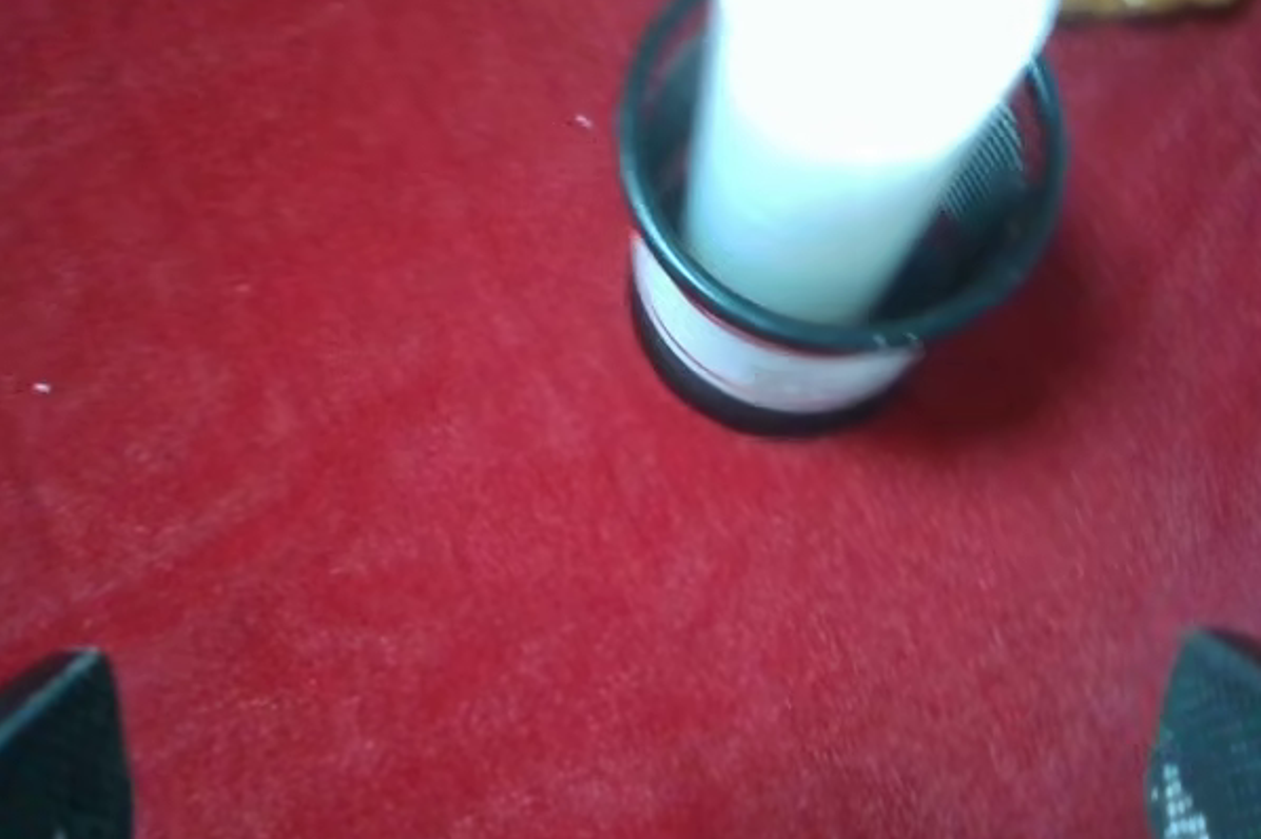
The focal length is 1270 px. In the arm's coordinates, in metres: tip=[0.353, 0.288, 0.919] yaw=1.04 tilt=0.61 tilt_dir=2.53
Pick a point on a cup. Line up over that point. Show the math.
Cup: at (758, 353)
Going straight down, the gripper lands at: (567, 698)
Gap right in the picture ~ 0.038 m
Gap up in the picture ~ 0.071 m
Picture right, in the arm's axes = (cos(yaw), sin(yaw)) = (cos(1.04), sin(1.04)) = (0.506, 0.862)
Picture up, in the arm's axes = (-sin(yaw), cos(yaw)) = (-0.862, 0.506)
Move = gap right * picture right + gap up * picture up = 0.038 * (0.506, 0.862) + 0.071 * (-0.862, 0.506) = (-0.042, 0.069) m
New position = tip + move = (0.353, 0.288) + (-0.042, 0.069) = (0.311, 0.357) m
Distance to move = sqrt((-0.042)**2 + 0.069**2) = 0.081 m
Lined up already (within 0.02 m)? 0.081 >= 0.02, so no
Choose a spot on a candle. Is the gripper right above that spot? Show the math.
Candle: at (861, 91)
Going straight down, the gripper lands at: (567, 698)
Gap right in the picture ~ 0.041 m
Gap up in the picture ~ 0.092 m
Picture right, in the arm's axes = (cos(yaw), sin(yaw)) = (cos(1.04), sin(1.04)) = (0.506, 0.862)
Picture up, in the arm's axes = (-sin(yaw), cos(yaw)) = (-0.862, 0.506)
Move = gap right * picture right + gap up * picture up = 0.041 * (0.506, 0.862) + 0.092 * (-0.862, 0.506) = (-0.059, 0.082) m
New position = tip + move = (0.353, 0.288) + (-0.059, 0.082) = (0.294, 0.370) m
Distance to move = sqrt((-0.059)**2 + 0.082**2) = 0.101 m
Lined up (within 0.02 m)? 0.101 >= 0.02, so no
